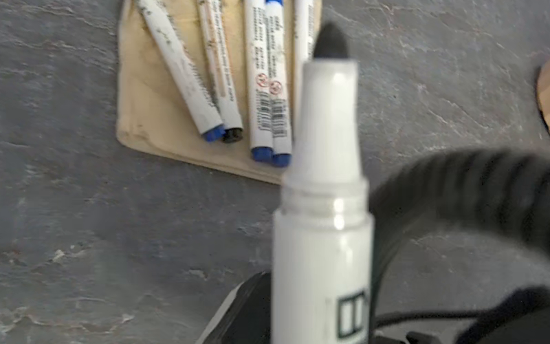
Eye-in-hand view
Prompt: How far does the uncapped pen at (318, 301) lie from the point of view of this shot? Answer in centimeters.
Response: 6.1 cm.

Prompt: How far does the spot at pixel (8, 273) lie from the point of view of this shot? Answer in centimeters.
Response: 21.8 cm.

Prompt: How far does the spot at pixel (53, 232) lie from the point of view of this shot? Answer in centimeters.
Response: 23.2 cm.

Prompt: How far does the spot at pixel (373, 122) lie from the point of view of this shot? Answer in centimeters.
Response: 36.6 cm.

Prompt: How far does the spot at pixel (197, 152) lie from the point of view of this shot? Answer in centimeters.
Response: 27.5 cm.

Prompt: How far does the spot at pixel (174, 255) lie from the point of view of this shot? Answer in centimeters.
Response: 25.9 cm.

